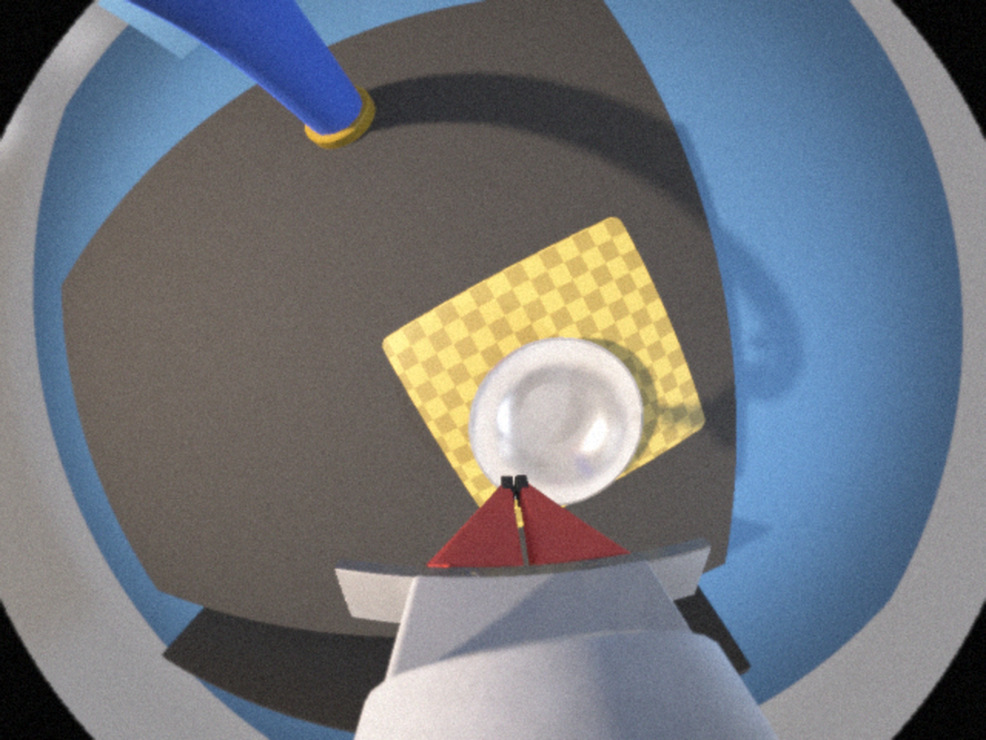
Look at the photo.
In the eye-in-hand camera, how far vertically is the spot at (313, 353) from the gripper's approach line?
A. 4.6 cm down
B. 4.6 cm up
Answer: B.
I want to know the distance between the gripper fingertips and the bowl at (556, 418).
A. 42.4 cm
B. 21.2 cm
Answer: B.
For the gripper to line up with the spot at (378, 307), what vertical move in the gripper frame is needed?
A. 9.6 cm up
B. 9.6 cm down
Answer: A.
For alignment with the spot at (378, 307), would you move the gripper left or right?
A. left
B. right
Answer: A.
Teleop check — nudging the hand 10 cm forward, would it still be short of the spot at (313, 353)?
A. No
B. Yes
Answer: B.
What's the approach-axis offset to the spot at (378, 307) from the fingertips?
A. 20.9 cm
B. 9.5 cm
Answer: A.
